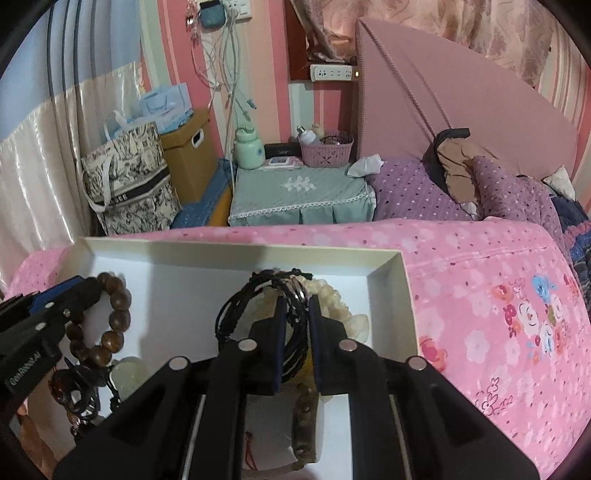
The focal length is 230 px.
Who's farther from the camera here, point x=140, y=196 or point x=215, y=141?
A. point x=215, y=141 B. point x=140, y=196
A

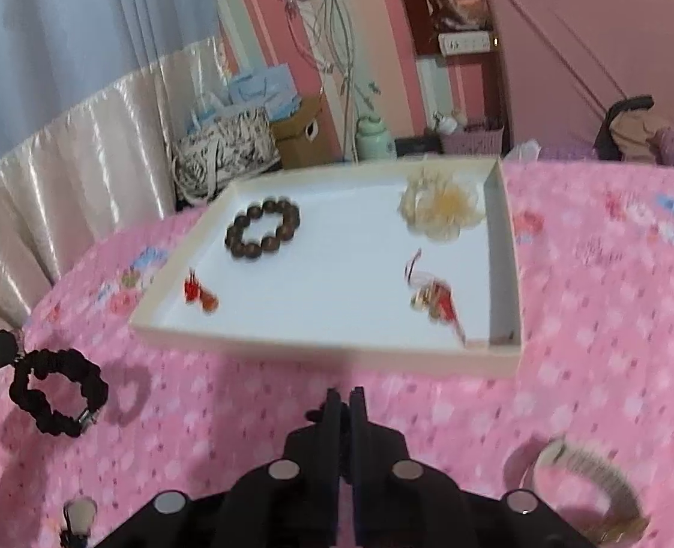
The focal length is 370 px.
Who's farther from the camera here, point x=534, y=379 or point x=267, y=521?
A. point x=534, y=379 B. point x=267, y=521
A

